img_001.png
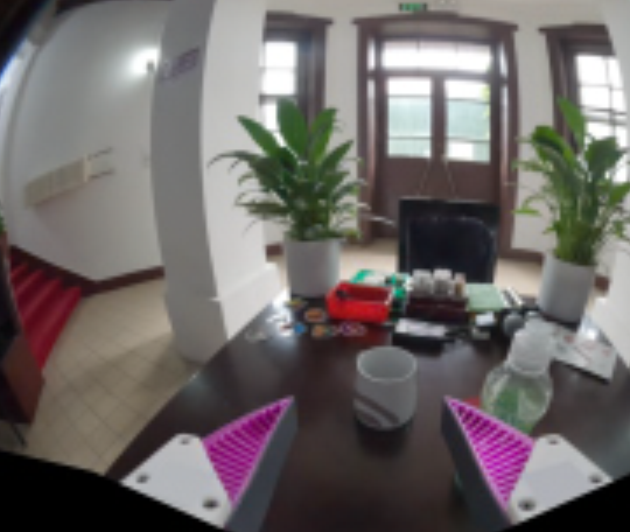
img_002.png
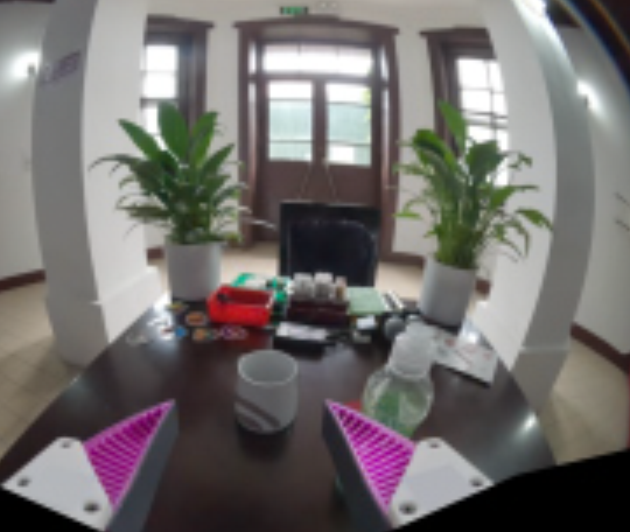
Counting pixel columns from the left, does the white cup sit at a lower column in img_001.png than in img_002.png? No.
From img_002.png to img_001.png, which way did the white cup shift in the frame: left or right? Right.
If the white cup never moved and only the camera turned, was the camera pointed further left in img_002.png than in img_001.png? No.
